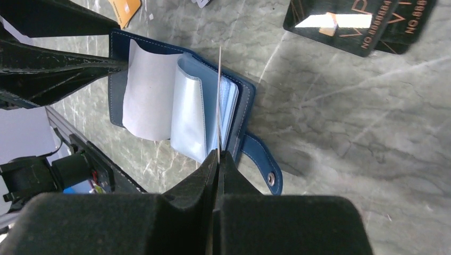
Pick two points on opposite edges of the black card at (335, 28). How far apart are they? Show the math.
Physical size ≈ 5.3 cm
Endpoints: (284, 28), (384, 28)
Size in the image = 384 - 284 = 100 px
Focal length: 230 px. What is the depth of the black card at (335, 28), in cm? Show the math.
Distance from the camera = focal length * physical size / size in the image = 230 * 5.3 / 100 = 12.2 cm
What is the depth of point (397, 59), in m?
0.115
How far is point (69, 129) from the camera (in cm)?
56.3
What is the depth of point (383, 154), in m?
0.131
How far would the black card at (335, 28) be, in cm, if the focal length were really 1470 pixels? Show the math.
Distance from the camera = focal length * physical size / size in the image = 1470 * 5.3 / 100 = 77.9 cm
